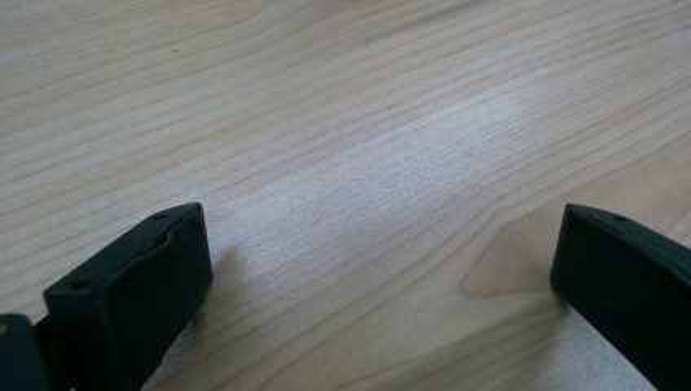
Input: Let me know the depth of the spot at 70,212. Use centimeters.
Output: About 10.5 centimeters
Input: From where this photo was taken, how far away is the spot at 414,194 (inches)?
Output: About 4.3 inches
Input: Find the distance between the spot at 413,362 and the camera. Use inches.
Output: About 3.5 inches
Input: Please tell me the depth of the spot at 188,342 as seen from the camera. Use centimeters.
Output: About 9.0 centimeters
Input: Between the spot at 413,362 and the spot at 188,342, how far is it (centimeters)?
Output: About 5.7 centimeters
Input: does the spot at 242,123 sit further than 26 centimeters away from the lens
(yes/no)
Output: No
